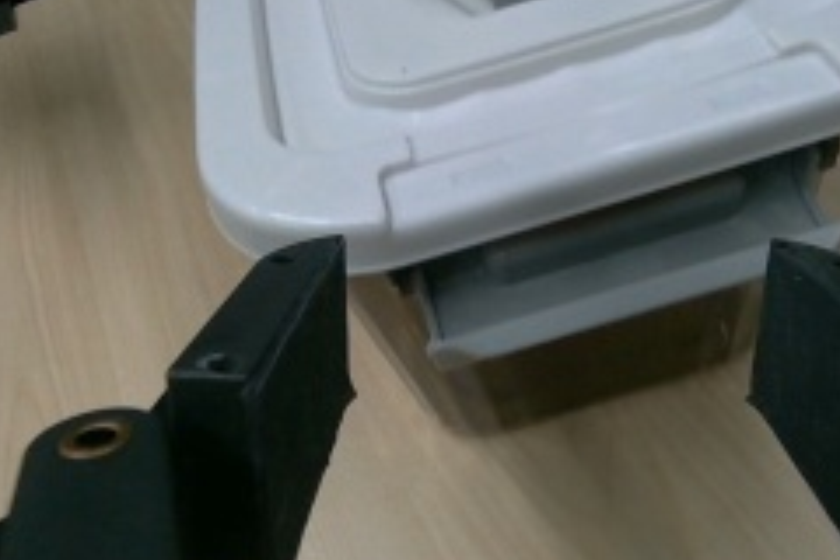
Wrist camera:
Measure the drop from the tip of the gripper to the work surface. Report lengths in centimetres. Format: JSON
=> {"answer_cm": 14}
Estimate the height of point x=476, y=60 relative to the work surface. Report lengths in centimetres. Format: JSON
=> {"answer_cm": 13}
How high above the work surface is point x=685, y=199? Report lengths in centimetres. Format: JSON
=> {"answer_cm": 11}
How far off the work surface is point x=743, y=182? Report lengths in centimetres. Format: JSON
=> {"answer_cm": 11}
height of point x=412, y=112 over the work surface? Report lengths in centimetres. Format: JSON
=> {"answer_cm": 13}
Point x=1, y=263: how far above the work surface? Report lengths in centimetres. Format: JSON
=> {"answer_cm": 0}
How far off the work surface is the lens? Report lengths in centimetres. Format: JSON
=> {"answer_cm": 23}
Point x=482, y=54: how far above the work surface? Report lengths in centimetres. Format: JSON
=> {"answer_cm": 13}
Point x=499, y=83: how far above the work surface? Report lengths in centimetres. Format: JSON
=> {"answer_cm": 13}
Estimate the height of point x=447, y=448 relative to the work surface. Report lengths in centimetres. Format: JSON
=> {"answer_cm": 0}
